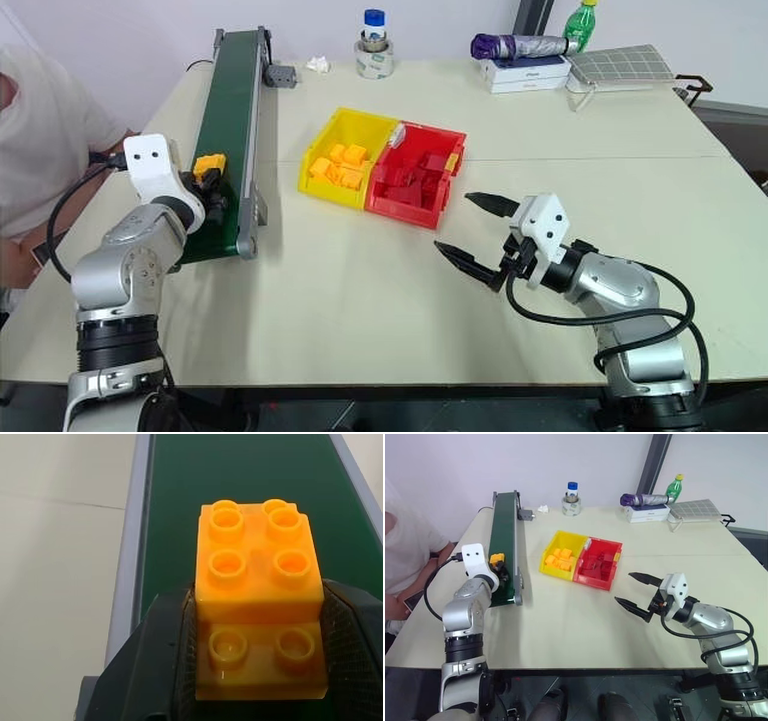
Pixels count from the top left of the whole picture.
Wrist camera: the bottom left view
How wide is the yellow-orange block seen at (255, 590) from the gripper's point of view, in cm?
~3.0 cm
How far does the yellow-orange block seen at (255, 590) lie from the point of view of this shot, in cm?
~9.7 cm
